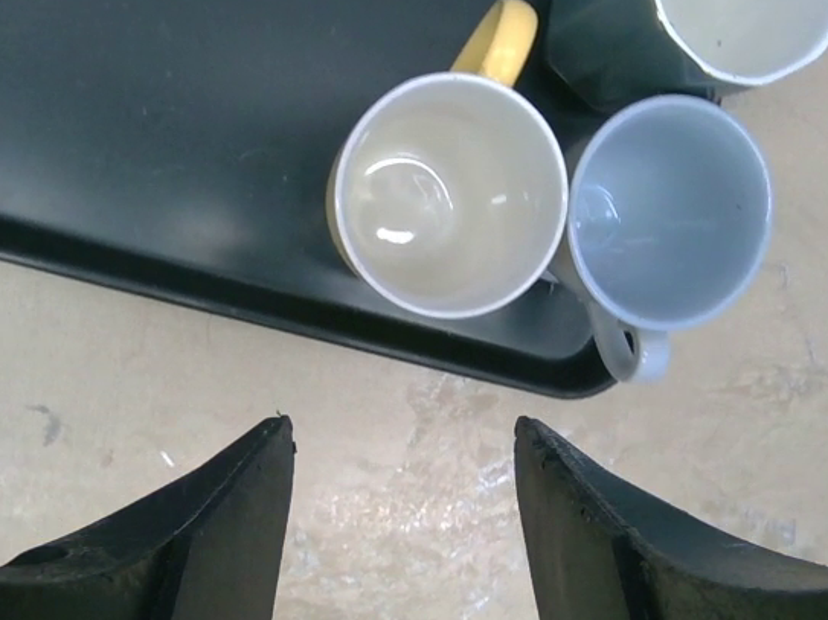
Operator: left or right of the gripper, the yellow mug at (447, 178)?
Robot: right
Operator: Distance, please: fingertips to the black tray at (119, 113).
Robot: 0.227 metres
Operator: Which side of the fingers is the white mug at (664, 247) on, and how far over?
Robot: right: 0.113 metres
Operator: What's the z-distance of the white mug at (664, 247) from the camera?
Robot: 0.288 metres
